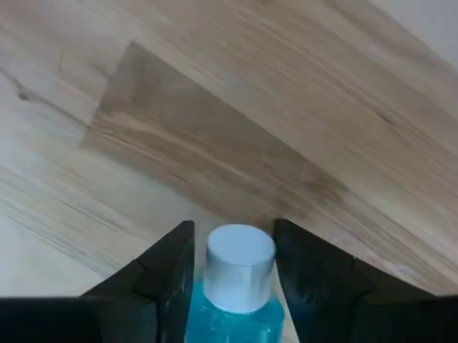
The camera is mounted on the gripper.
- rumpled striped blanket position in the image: No rumpled striped blanket visible.
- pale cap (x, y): column 238, row 272
